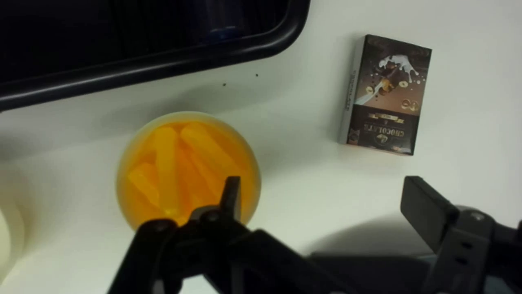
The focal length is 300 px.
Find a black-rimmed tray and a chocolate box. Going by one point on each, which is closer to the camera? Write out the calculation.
Black-rimmed tray: at (228, 52), depth: about 17.8 cm
Chocolate box: at (387, 96), depth: about 20.8 cm
Compare the depths: 17.8 < 20.8
Closer: black-rimmed tray
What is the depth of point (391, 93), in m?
0.208
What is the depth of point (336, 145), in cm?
22.5
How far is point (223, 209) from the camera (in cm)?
12.4
